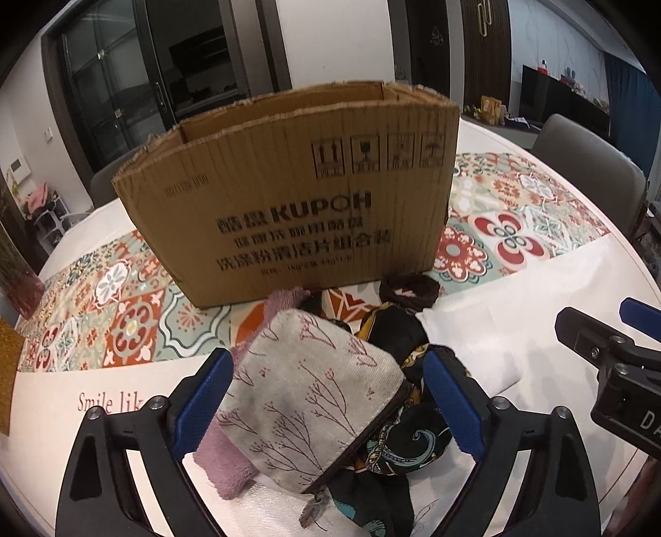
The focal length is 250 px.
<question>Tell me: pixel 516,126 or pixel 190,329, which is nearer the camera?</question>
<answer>pixel 190,329</answer>
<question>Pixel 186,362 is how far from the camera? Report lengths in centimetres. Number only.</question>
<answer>19.5</answer>
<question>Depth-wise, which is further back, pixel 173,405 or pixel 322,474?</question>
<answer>pixel 322,474</answer>
